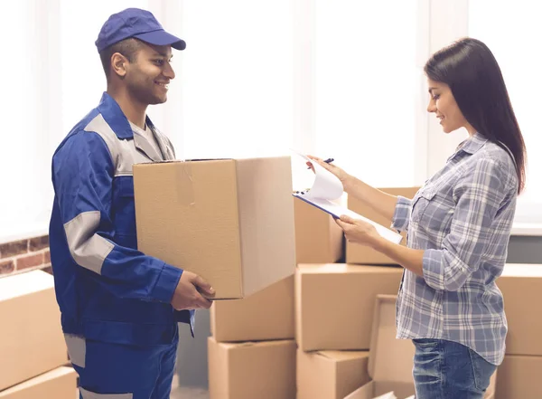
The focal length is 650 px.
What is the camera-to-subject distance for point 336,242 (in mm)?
2760

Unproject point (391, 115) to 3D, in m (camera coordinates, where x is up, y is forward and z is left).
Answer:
(0.40, 3.08, -0.57)

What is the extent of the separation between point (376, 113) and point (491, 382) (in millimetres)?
1334

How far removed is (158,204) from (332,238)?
1.42 meters

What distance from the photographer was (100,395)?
1.43 meters

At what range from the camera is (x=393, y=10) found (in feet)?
9.95

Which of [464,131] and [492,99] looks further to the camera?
[464,131]

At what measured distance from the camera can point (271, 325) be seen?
2.79 m

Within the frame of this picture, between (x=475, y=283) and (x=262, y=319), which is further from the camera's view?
(x=262, y=319)

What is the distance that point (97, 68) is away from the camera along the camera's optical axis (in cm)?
304

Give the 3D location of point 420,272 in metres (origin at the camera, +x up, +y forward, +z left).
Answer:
(-0.17, 1.50, -0.34)

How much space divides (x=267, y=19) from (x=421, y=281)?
2.01m

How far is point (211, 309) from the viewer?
9.46 ft

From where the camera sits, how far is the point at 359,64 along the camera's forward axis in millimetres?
3092

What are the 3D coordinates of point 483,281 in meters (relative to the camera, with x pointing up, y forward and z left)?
(-0.19, 1.50, -0.49)

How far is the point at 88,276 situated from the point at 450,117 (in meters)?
0.91

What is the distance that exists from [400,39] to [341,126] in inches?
19.1

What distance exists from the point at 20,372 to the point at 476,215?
1440mm

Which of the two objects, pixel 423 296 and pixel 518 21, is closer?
pixel 423 296

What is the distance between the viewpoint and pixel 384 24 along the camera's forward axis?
3051 millimetres

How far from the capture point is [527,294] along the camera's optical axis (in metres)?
2.38
